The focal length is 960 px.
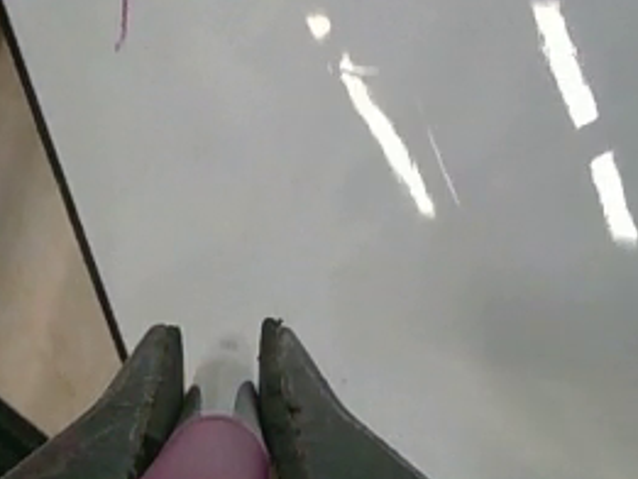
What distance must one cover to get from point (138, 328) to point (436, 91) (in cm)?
17.7

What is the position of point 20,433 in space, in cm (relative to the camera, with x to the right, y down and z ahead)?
(-15.7, 10.2, 49.7)

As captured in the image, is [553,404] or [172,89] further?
[172,89]

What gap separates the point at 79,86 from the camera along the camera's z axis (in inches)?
12.26

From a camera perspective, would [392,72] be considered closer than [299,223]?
Yes

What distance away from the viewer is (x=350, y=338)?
0.885 feet

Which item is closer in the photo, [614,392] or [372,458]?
[372,458]

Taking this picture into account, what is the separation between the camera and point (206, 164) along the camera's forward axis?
283mm

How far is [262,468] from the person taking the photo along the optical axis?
0.095 meters

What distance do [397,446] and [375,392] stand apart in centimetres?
1.7

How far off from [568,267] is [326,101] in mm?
72

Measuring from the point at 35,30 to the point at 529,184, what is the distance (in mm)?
188

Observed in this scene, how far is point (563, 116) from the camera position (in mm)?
196

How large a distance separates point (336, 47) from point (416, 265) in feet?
0.188

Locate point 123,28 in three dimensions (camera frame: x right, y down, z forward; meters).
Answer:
(-0.059, -0.064, 0.284)

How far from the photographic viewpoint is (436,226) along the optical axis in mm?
231

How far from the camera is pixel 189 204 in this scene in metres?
0.296

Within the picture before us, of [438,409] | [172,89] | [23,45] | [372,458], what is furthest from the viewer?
[23,45]

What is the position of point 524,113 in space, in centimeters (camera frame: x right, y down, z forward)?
(4.2, -2.6, 20.2)

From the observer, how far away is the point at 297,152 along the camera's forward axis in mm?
254

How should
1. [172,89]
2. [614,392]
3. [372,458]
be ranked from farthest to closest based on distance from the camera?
[172,89] → [614,392] → [372,458]

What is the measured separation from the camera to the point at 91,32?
0.295m

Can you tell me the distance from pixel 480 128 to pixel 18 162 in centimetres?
40.6
